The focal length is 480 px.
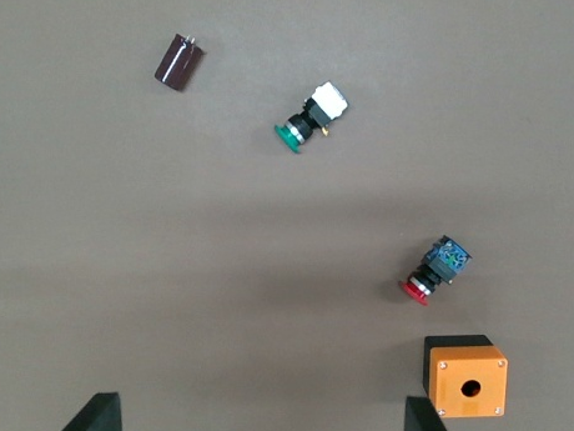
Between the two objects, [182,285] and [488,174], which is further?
[182,285]

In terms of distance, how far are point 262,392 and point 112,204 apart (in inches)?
11.61

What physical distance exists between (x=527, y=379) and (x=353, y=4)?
0.489 meters

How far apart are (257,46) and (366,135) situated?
15.2 cm

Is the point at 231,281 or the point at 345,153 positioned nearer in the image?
the point at 345,153

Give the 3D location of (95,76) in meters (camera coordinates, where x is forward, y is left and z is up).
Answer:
(0.539, 0.211, 0.152)

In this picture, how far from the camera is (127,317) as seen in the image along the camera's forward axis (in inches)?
23.31

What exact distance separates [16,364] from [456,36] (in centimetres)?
65.3

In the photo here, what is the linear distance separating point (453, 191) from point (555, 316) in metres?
0.202

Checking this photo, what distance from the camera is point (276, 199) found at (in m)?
0.556

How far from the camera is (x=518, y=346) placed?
0.577 m

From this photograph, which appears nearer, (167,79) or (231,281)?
(167,79)

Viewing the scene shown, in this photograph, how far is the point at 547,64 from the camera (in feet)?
1.691

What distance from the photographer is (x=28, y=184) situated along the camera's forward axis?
1.855 ft

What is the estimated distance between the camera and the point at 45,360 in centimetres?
60.8

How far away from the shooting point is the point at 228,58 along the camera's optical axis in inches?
20.82

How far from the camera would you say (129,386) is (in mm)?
610

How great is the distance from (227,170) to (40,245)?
24.4 cm

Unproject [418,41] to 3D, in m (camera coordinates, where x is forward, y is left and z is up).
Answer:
(0.517, -0.141, 0.185)

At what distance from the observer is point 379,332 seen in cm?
58.2

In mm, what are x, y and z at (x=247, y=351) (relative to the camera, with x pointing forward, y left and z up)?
(594, 48, -168)
